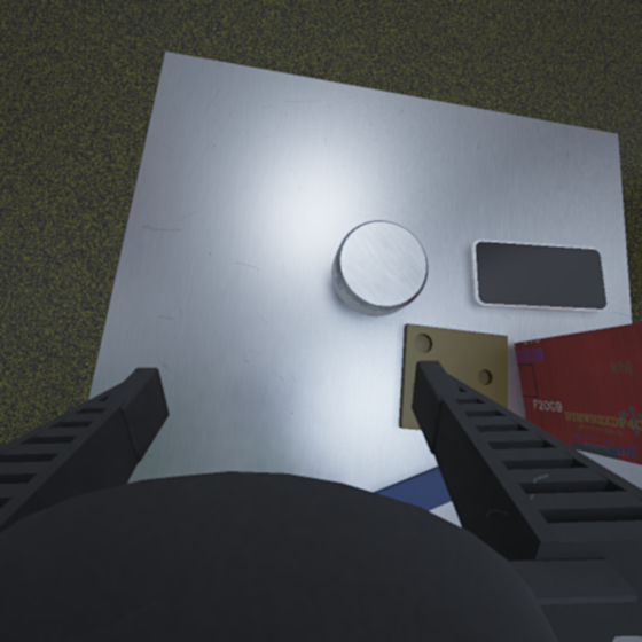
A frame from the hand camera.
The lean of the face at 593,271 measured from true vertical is 90°.
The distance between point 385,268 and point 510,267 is 142 mm.
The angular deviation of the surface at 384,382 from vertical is 90°.
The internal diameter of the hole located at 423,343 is 18 mm.
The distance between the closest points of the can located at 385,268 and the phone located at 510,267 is 58 mm.
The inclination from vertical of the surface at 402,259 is 90°.
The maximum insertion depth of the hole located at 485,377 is 7 mm.
